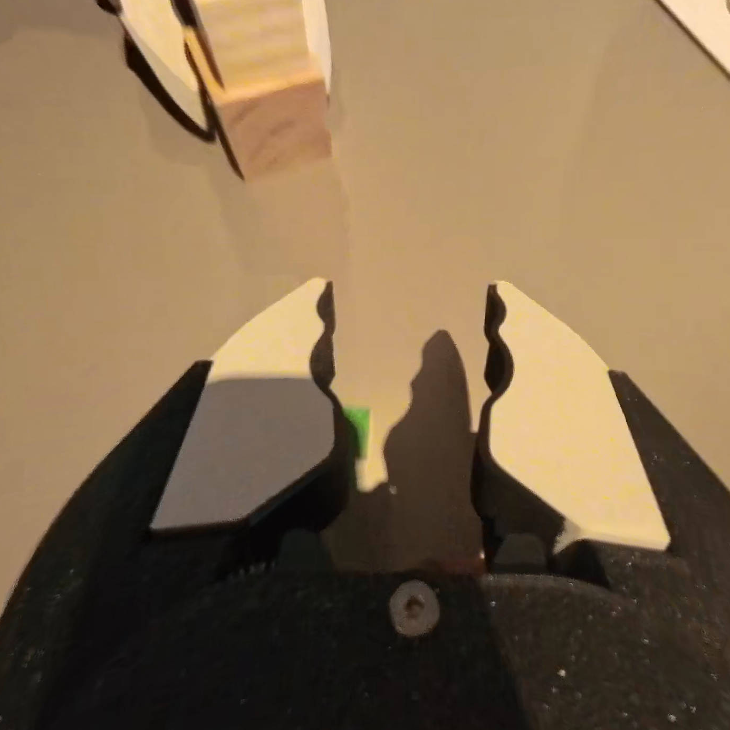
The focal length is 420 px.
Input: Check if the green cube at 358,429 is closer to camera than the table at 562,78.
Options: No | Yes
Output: Yes
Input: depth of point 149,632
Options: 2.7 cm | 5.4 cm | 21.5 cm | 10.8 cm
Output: 5.4 cm
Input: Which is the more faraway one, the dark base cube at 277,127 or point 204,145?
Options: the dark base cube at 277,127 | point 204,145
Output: point 204,145
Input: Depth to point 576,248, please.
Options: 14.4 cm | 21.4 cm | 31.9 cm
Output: 21.4 cm
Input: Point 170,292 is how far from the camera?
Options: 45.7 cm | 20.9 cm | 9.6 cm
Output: 20.9 cm
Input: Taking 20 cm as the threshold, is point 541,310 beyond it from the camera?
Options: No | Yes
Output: No
